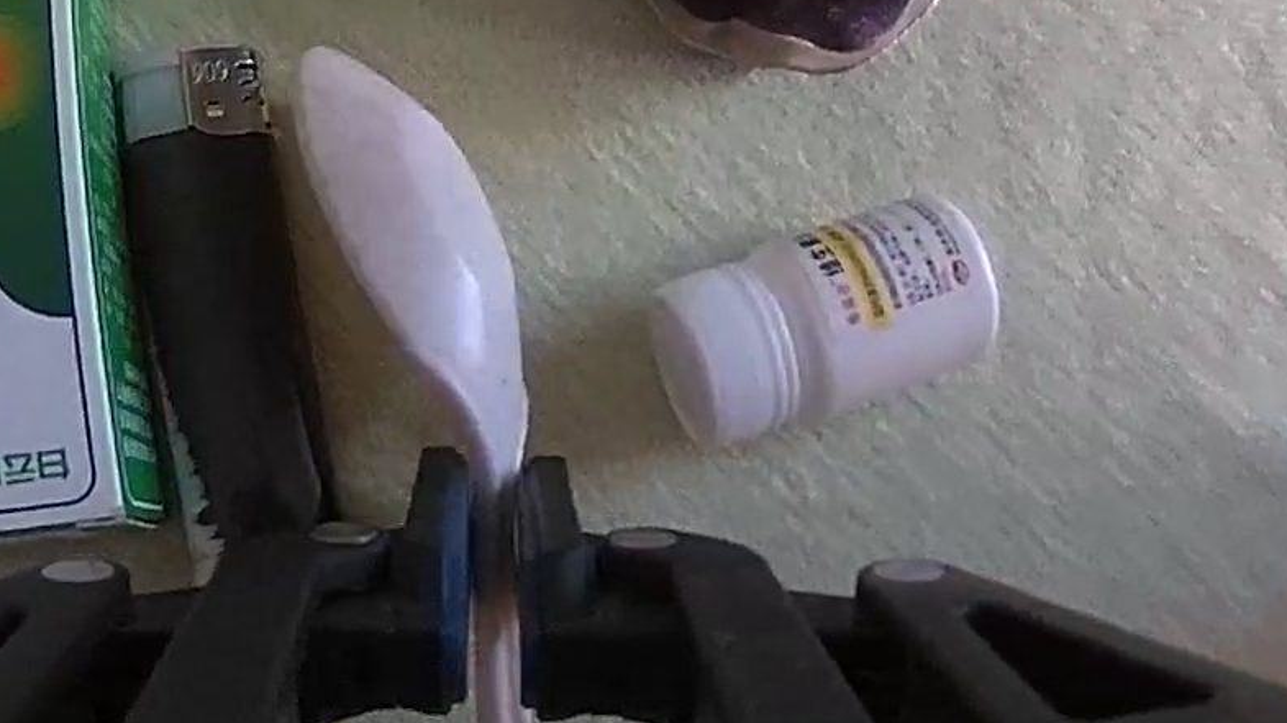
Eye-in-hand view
A hand reaching in from which edge of the photo is less likely to knock the black lighter, left or right?
(1) right
(2) left
(1) right
If this photo were mirrored horizontally, which would appear on the left, the small white pill bottle at x=822, y=327 or the black lighter?
(1) the black lighter
(2) the small white pill bottle
(2) the small white pill bottle
